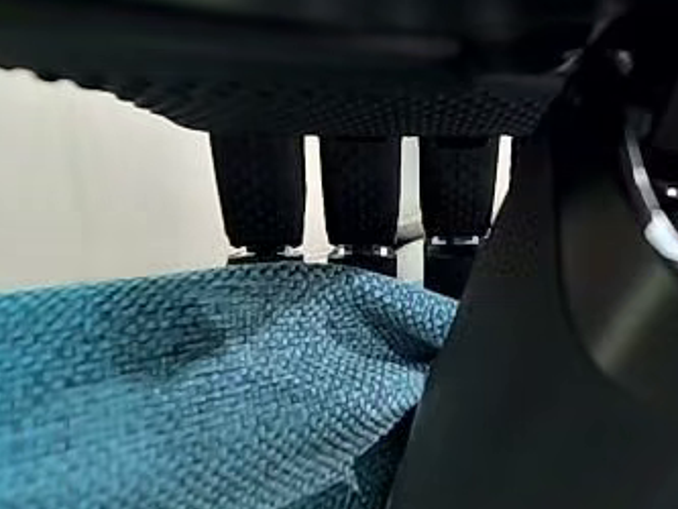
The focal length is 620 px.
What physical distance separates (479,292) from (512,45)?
36mm

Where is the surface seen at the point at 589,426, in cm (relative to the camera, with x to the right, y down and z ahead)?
(3.0, 2.1, 7.3)

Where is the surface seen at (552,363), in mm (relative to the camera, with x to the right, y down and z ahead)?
(27, 14, 76)

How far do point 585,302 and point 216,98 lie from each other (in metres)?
0.05

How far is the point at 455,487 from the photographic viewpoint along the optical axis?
96mm

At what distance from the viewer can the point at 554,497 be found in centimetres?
8.1

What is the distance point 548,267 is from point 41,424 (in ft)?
0.31

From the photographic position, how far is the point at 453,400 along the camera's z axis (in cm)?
9.4

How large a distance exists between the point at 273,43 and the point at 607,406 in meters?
0.06

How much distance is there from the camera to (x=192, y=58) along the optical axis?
0.07m

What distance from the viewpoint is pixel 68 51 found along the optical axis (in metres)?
0.07

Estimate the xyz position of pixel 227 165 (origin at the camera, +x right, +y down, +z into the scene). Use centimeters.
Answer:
(-2.1, -1.8, 12.4)

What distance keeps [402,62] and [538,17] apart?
0.02 metres

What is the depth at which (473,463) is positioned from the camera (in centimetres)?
9.1

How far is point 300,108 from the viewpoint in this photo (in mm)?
90

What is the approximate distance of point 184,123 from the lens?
0.10 metres

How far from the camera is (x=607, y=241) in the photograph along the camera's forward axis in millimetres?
68
